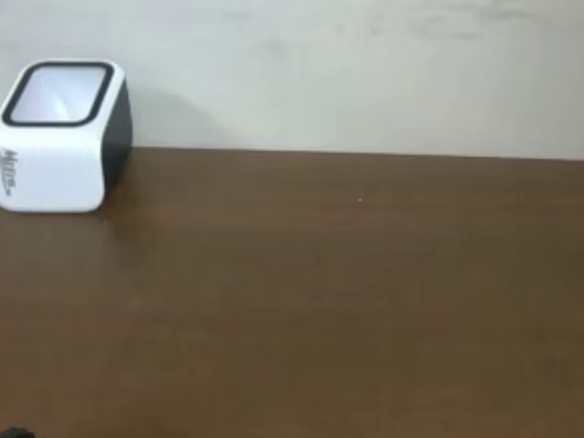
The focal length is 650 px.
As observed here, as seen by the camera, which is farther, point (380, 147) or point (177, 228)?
point (380, 147)

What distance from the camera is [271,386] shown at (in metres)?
0.356

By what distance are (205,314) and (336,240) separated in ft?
0.403

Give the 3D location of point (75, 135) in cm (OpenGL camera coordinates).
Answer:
(-16.3, 6.3, -51.7)

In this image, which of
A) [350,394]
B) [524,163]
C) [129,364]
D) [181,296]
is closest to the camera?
[350,394]

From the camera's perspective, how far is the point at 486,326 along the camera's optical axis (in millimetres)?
392

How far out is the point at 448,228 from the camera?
500 mm

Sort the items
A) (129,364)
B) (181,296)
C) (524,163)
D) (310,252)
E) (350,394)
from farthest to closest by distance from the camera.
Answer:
(524,163) > (310,252) > (181,296) > (129,364) > (350,394)

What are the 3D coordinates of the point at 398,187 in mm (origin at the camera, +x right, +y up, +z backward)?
(94, 27, -564)

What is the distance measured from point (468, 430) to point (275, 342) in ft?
0.409

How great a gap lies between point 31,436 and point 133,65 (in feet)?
1.843

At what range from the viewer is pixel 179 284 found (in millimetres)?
447

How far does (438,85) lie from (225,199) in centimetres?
22.1

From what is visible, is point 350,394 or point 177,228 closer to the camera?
point 350,394

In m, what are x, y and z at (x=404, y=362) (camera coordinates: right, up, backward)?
(0.065, -0.082, -0.366)

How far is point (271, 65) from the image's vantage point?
1.986 feet

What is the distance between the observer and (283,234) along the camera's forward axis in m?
0.499

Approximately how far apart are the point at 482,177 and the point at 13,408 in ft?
1.347

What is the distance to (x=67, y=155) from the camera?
0.516 meters

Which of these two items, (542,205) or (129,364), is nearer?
(129,364)

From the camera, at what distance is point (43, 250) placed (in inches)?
19.30

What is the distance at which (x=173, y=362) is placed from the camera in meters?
0.377

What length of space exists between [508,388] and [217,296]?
19.2 centimetres
